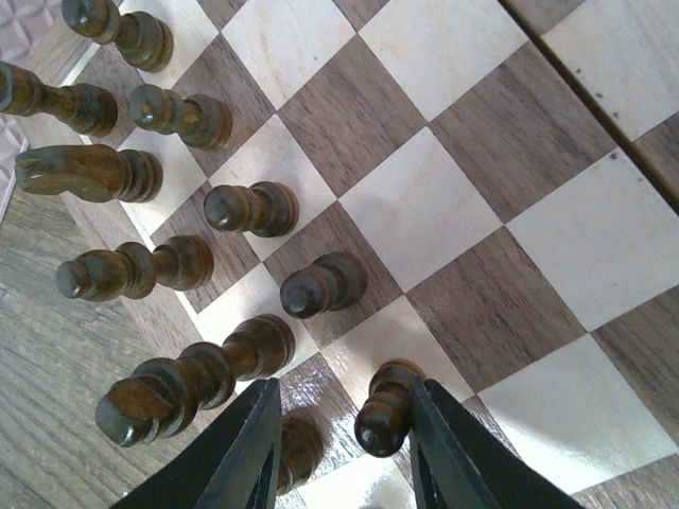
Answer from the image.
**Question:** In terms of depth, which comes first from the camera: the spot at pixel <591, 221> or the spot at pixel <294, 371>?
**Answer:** It's the spot at pixel <591, 221>.

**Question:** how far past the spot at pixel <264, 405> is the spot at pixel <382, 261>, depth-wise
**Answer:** The spot at pixel <382, 261> is farther by 1.1 inches.

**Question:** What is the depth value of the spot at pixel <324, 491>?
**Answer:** Depth: 4.8 inches.

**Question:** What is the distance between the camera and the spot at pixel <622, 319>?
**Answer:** Roughly 3.6 inches.

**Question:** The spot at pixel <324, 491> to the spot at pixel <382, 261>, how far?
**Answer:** My estimate is 2.8 inches.

